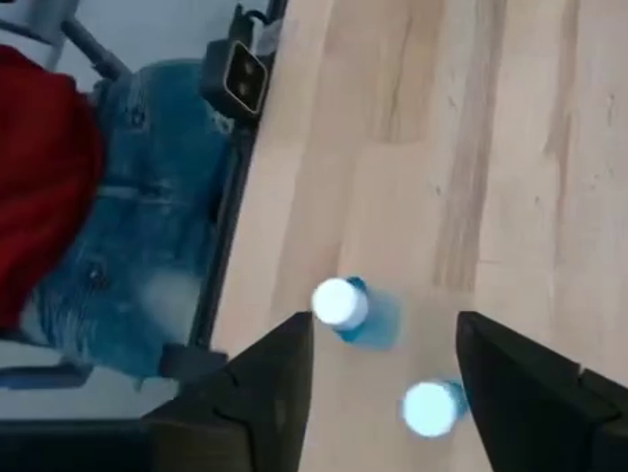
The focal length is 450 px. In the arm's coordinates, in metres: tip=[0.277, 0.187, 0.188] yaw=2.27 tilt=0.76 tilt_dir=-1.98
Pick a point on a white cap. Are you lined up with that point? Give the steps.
White cap: pixel (337, 299)
Spot straight below the gripper: (477, 369)
Offset right in the picture ≈ -0.053 m
Offset up in the picture ≈ 0.029 m
Picture right, in the arm's axes = (cos(yaw), sin(yaw)) = (cos(2.27), sin(2.27)) = (-0.644, 0.765)
Picture up, in the arm's axes = (-sin(yaw), cos(yaw)) = (-0.765, -0.644)
Move = offset right × picture right + offset up × picture up = -0.053 × (-0.644, 0.765) + 0.029 × (-0.765, -0.644) = (0.012, -0.059) m
Goal = tip + move = (0.277, 0.187) + (0.012, -0.059) = (0.289, 0.128) m
Distance to move = √(0.012² + (-0.059)²) = 0.060 m
Lined up (within 0.02 m)? 0.060 ≥ 0.02, so no
